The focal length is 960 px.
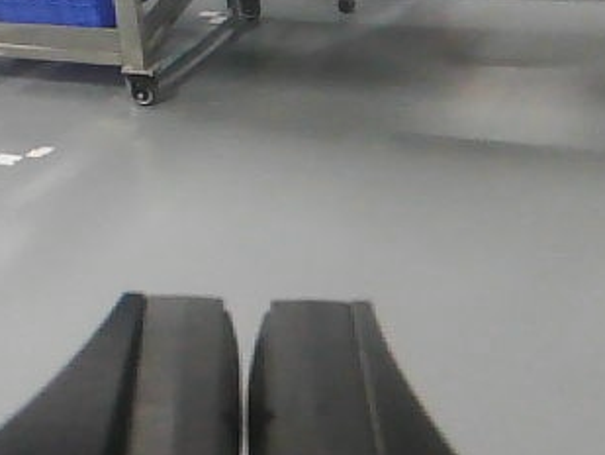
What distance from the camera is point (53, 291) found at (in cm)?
183.7

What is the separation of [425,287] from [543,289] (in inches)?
7.79

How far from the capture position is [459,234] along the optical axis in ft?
6.260

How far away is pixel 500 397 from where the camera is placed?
5.032 feet

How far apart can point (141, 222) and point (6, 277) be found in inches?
12.20

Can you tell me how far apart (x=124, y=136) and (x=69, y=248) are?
0.512 m

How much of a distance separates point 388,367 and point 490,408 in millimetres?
1454

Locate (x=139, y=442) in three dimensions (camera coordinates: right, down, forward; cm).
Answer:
(-1.6, 2.1, 9.5)

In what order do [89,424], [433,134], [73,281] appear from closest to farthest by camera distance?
1. [89,424]
2. [73,281]
3. [433,134]

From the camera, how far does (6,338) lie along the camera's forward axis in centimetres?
171.3

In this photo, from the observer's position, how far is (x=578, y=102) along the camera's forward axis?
234.3cm

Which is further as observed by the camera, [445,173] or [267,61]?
[267,61]

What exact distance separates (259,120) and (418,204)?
0.579 metres

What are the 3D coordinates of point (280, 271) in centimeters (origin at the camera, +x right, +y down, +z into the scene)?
(-4.1, 8.3, 185.0)

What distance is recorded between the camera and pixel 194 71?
2.747 meters

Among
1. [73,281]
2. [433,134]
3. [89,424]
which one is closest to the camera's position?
[89,424]

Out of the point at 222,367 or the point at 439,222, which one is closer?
the point at 222,367

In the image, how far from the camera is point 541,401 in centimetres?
152.0

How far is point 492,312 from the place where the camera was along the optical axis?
5.564 ft

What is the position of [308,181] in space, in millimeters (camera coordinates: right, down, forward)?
(13, -101, 2140)

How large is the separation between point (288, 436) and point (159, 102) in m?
2.554

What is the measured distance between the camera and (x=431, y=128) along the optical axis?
7.560 feet

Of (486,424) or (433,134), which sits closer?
(486,424)
